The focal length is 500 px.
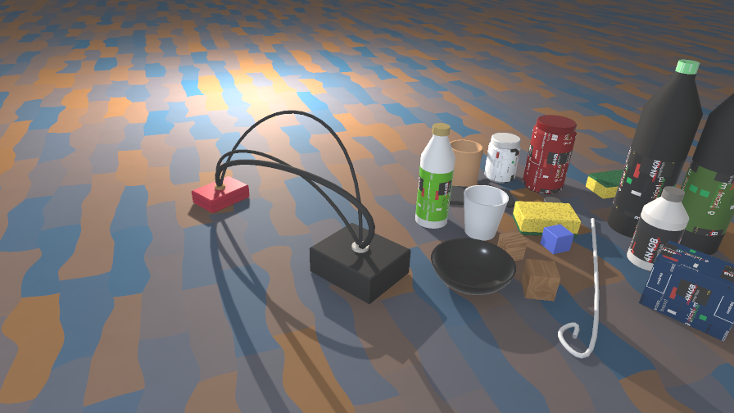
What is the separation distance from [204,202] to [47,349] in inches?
14.78

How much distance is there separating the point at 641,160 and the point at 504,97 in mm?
822

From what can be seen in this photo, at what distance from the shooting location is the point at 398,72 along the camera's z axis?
1872mm

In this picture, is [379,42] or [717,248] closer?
[717,248]

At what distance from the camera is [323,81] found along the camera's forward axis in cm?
173.8

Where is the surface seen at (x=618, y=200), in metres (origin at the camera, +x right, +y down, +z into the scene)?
(0.464, -0.011, 0.926)

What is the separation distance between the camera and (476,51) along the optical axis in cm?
222.1

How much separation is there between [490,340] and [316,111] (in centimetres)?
95.8

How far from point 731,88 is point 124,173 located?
2013 mm

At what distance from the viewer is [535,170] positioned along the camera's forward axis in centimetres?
104.7

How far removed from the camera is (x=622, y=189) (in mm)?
916

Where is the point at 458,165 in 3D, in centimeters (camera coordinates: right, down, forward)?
(19.0, -8.4, 104.9)

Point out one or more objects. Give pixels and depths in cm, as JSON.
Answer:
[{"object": "jar", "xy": [502, 157], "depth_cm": 106.7}, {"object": "bowl", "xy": [473, 265], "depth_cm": 82.6}, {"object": "bottle", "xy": [658, 147], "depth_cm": 83.9}, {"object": "sponge", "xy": [544, 217], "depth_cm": 91.0}]

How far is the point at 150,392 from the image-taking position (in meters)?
0.595

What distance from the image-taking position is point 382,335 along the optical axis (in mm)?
688

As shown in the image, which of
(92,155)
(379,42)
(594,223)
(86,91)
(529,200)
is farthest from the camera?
(379,42)

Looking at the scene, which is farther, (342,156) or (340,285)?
(342,156)

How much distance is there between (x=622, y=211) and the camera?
3.021 ft
